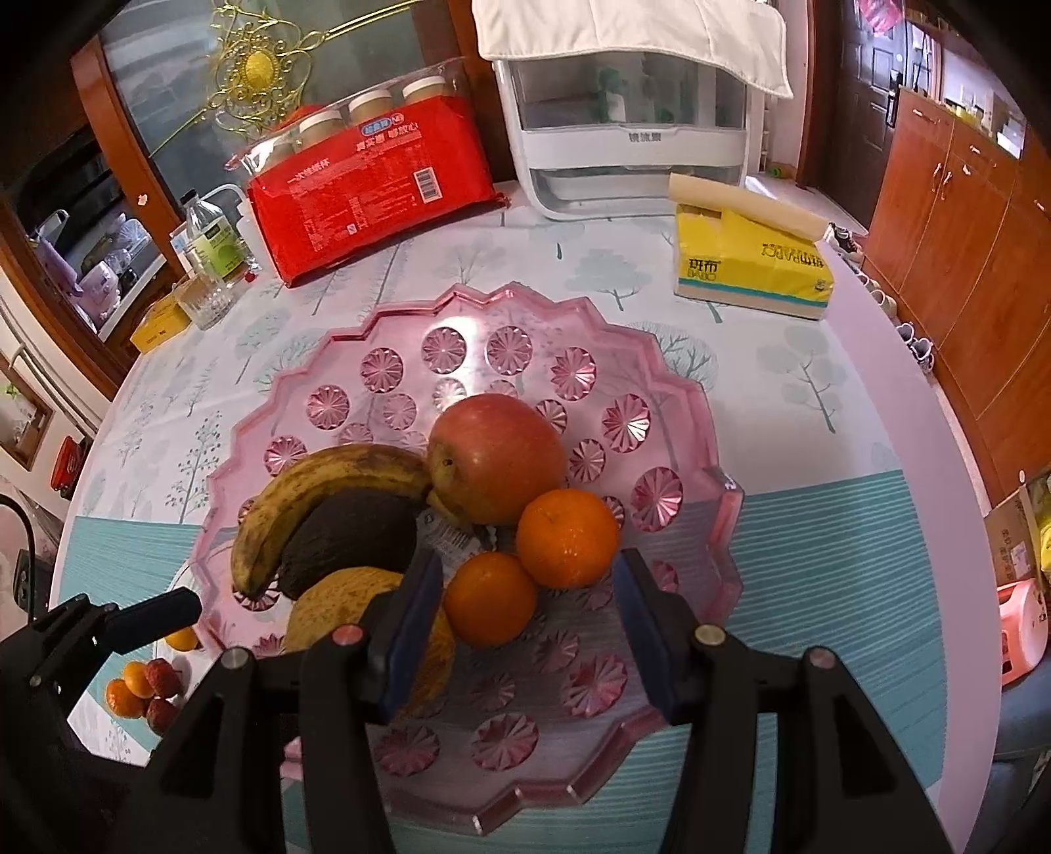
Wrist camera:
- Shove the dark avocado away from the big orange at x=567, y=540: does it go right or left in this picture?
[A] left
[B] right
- [A]
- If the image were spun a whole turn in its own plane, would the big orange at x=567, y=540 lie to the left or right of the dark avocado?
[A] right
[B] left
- [A]
